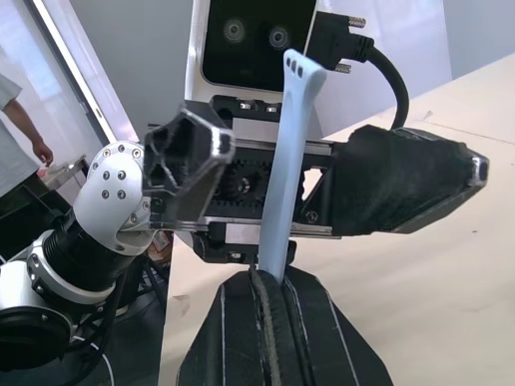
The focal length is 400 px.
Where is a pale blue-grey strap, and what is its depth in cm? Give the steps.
Position in the image: (288, 160)
Opposite edges: (276, 279), (306, 56)
Apparent size = sqrt((306 - 276)**2 + (279 - 56)**2) = 225 px
Actual size ~ 4.5 cm
Depth = focal length * actual size / apparent size = 400 * 4.5 / 225 = 8.0 cm
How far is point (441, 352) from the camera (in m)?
0.222
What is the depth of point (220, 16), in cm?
13.6
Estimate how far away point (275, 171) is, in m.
0.084
